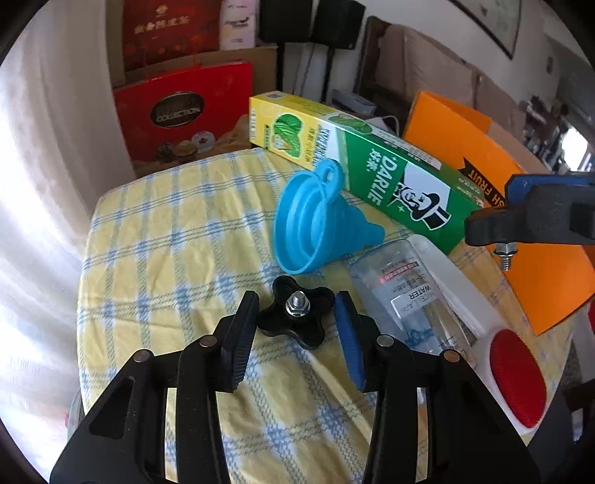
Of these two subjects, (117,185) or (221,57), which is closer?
(117,185)

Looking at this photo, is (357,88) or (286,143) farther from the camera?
(357,88)

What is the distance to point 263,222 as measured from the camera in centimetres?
16.9

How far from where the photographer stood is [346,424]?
0.292 ft

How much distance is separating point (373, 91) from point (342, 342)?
3.355 ft

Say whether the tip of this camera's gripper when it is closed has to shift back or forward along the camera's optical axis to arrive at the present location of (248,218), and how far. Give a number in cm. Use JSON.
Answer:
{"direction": "forward", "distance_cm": 3.9}

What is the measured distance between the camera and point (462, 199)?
0.436 ft

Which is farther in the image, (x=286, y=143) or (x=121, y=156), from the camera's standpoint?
(x=121, y=156)

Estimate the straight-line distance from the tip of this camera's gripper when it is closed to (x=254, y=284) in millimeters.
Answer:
27

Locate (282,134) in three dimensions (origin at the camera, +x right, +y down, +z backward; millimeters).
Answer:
(-13, -102, -206)

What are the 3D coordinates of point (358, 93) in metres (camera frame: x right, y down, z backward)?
(0.294, -0.686, -0.892)

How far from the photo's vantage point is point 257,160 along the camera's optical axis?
21.8cm

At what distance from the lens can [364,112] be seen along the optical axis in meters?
0.785

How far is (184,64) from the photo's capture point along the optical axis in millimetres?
346

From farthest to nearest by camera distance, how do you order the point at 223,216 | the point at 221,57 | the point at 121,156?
the point at 221,57
the point at 121,156
the point at 223,216

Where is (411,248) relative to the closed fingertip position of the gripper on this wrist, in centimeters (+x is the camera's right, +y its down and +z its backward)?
(7.3, -3.0, -0.1)

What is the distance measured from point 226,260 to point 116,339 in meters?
0.094

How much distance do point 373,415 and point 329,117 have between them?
0.712 ft

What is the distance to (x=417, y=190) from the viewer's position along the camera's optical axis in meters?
0.156

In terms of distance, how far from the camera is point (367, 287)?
12.5 centimetres

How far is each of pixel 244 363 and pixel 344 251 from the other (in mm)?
84

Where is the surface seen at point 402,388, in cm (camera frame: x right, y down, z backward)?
(3.2, 4.5, -5.4)

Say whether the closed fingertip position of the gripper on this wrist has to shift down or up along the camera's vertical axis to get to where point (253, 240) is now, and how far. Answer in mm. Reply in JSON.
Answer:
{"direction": "up", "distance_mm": 35}

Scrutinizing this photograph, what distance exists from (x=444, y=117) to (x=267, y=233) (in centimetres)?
22.3

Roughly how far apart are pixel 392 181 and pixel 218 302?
15.3 cm

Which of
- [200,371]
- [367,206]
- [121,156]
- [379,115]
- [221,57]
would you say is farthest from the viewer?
[379,115]

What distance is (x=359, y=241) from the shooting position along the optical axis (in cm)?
14.1
